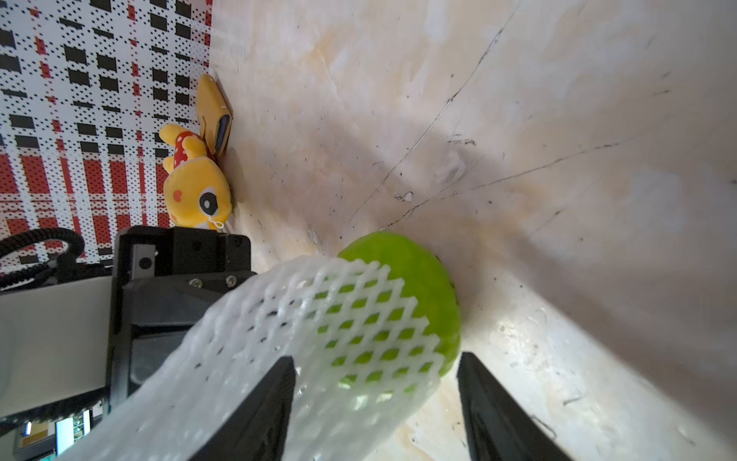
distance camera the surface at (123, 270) It's 5.6 in away.
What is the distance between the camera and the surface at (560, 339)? Maybe 4.5 in.
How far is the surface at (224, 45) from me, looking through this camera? The depth is 15.4 in.
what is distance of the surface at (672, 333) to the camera Approximately 3.6 in.
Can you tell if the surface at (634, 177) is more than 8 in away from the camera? No.
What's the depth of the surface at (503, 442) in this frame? Roughly 2.7 in.
